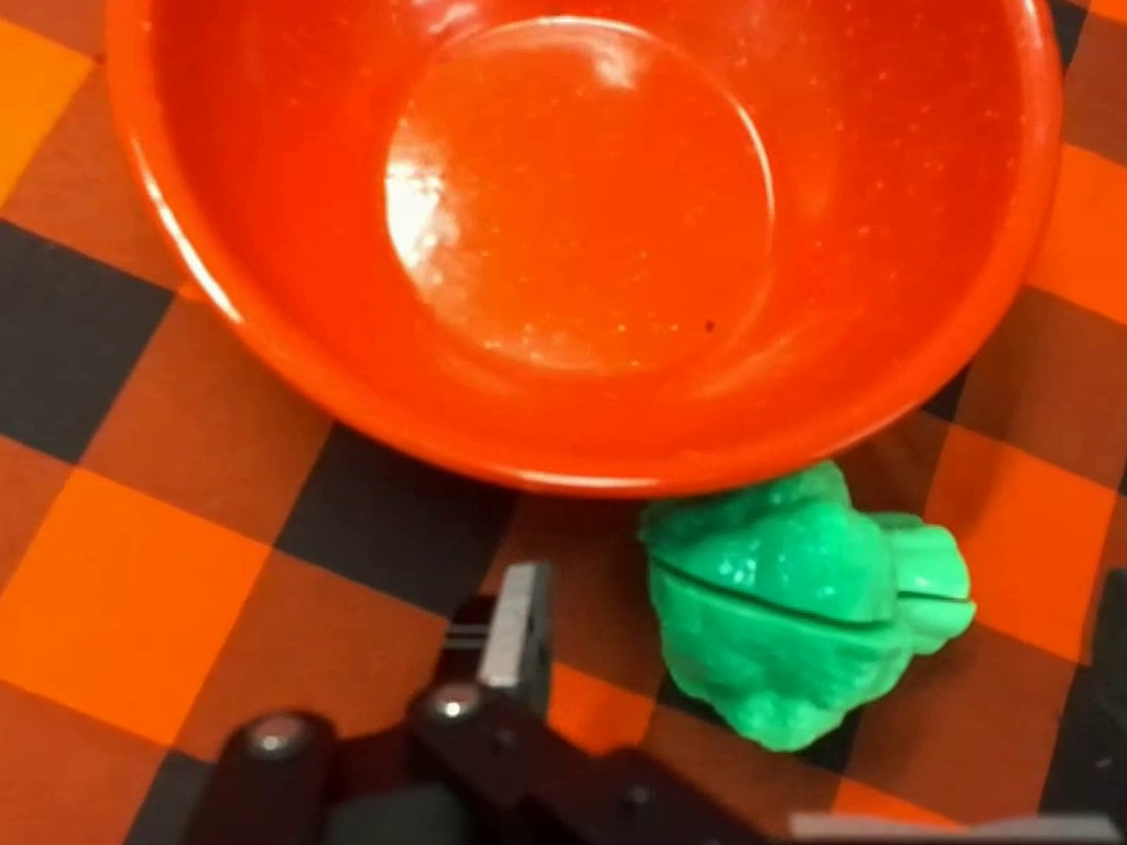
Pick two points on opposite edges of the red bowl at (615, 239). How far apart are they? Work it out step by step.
Real span ≈ 13.9 cm
Opposite edges: (176, 247), (1034, 247)
Apparent span = 1034 - 176 = 858 px
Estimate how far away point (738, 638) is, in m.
0.162
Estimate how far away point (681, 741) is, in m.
0.197
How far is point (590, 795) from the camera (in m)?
0.093
